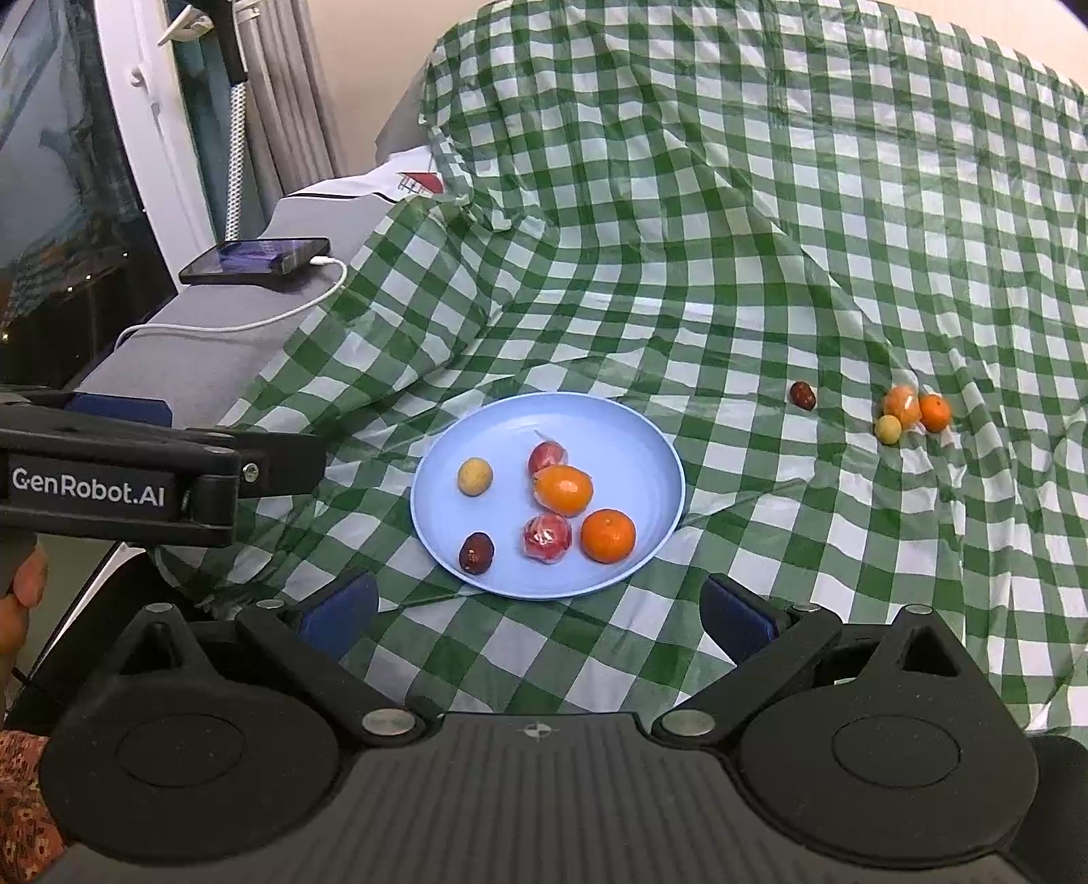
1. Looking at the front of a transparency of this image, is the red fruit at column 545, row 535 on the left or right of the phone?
right
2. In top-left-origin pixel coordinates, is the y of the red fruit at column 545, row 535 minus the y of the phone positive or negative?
positive
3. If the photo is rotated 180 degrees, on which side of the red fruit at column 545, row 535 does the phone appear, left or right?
right
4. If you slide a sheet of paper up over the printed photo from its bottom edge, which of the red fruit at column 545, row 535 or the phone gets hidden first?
the red fruit
